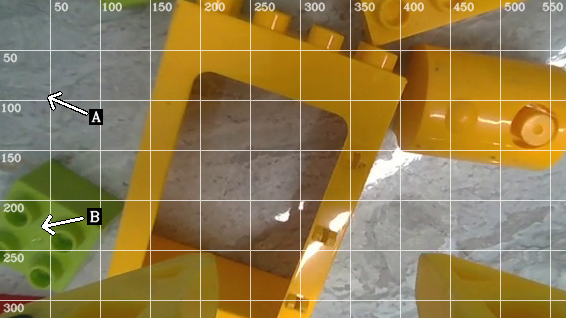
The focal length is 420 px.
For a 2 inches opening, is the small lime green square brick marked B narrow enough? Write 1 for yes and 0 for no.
1
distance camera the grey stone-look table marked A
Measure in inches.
Approximately 5.7 inches
